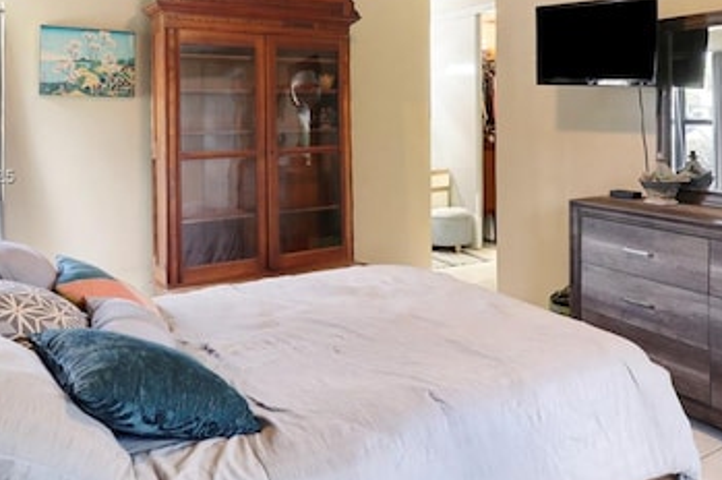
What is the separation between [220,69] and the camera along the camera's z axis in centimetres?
390

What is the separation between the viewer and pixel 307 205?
4313 mm

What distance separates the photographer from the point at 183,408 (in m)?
1.57

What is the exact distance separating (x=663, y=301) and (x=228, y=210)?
2.41 meters

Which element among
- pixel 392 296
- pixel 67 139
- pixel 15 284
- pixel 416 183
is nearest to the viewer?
pixel 15 284

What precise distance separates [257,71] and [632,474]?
9.56ft

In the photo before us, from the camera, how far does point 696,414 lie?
2842 millimetres

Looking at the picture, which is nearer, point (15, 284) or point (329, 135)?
point (15, 284)

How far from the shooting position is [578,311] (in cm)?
336

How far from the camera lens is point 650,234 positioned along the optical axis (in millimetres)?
2933

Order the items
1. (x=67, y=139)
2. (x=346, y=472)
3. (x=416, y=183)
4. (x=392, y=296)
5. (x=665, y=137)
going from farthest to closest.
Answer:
(x=416, y=183), (x=67, y=139), (x=665, y=137), (x=392, y=296), (x=346, y=472)

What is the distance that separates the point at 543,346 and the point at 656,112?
1835 mm

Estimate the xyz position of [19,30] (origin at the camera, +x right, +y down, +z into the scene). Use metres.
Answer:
(-1.79, -1.12, 3.65)

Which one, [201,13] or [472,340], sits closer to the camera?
[472,340]

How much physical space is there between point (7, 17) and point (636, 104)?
3332 mm

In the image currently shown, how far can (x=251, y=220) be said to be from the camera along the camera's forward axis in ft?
13.4

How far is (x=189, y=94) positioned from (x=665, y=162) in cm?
257

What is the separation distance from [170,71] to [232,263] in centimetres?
114

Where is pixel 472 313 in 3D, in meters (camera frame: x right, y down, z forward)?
(0.40, 0.25, 2.41)

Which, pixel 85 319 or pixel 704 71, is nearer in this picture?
pixel 85 319

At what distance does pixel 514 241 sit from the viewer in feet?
14.3

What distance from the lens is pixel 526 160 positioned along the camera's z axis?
417 cm

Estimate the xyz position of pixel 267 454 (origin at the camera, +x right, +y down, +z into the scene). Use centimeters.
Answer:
(-19, 45, 153)
